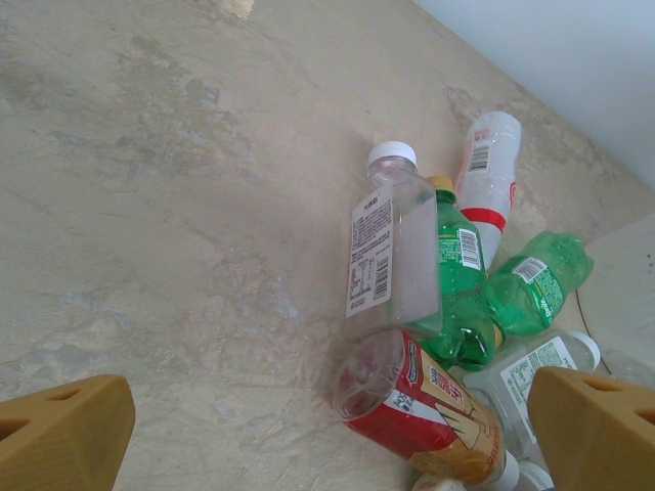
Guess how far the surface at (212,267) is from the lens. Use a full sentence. In this image, the depth of the surface at (212,267) is roughly 10.1 inches.
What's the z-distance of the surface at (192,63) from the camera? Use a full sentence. Along the camera's viewing axis, the surface at (192,63) is 12.4 inches out.
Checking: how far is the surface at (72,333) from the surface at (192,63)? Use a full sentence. distance from the surface at (72,333) to the surface at (192,63) is roughly 8.7 inches
